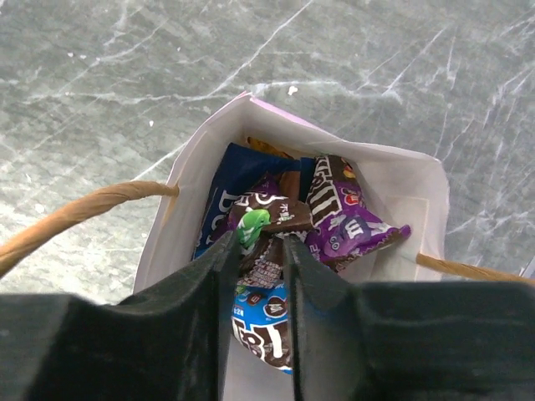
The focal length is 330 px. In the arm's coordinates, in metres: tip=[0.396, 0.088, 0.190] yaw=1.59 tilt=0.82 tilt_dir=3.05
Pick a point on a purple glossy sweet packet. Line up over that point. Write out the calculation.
Purple glossy sweet packet: at (348, 231)
Going straight down, the gripper lands at: (265, 232)
Error right in the image ~ 0.042 m
Error up in the image ~ -0.001 m
Image right, in the arm's axes = (cos(yaw), sin(yaw)) = (cos(1.59), sin(1.59)) = (-0.019, 1.000)
Image up, in the arm's axes = (-sin(yaw), cos(yaw)) = (-1.000, -0.019)
Move = error right * image right + error up * image up = 0.042 * (-0.019, 1.000) + (-0.001) * (-1.000, -0.019) = (0.000, 0.042) m
Target = tip + move = (0.396, 0.088) + (0.000, 0.042) = (0.396, 0.130) m
Distance to move = sqrt(0.000**2 + 0.042**2) = 0.042 m
Already lined up (within 0.02 m)? 0.042 >= 0.02, so no
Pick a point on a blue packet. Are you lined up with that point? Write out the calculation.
Blue packet: at (261, 308)
Going straight down, the gripper lands at: (265, 232)
Error right in the image ~ -0.001 m
Error up in the image ~ -0.042 m
Image right, in the arm's axes = (cos(yaw), sin(yaw)) = (cos(1.59), sin(1.59)) = (-0.019, 1.000)
Image up, in the arm's axes = (-sin(yaw), cos(yaw)) = (-1.000, -0.019)
Move = error right * image right + error up * image up = -0.001 * (-0.019, 1.000) + (-0.042) * (-1.000, -0.019) = (0.042, 0.000) m
Target = tip + move = (0.396, 0.088) + (0.042, 0.000) = (0.438, 0.088) m
Distance to move = sqrt(0.042**2 + 0.000**2) = 0.042 m
Lined up (within 0.02 m)? 0.042 >= 0.02, so no
